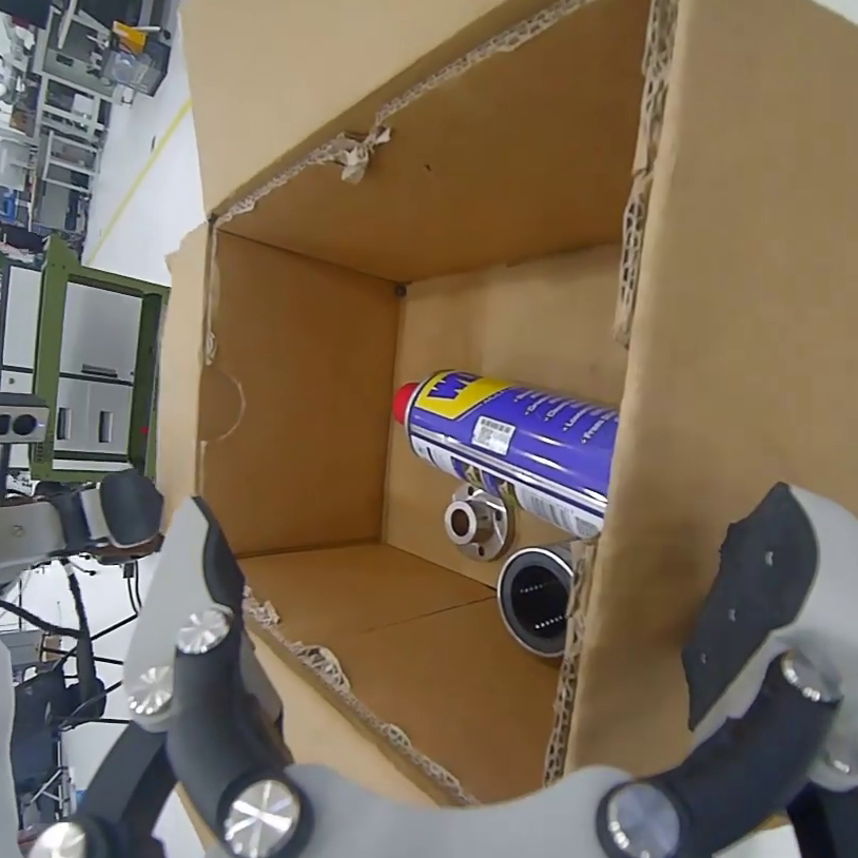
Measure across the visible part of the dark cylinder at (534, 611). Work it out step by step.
Real size: about 5.1 cm
Edge pixels: (534, 546), (534, 655)
Apparent size = 655 - 546 = 109 px
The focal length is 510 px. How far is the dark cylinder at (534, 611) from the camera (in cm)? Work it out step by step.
Distance from the camera = focal length * real size / apparent size = 510 * 5.1 / 109 = 23.9 cm
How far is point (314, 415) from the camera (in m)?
0.40
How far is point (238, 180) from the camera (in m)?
0.26
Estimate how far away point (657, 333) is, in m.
0.11
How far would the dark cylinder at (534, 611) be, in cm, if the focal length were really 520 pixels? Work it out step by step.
Distance from the camera = focal length * real size / apparent size = 520 * 5.1 / 109 = 24.3 cm
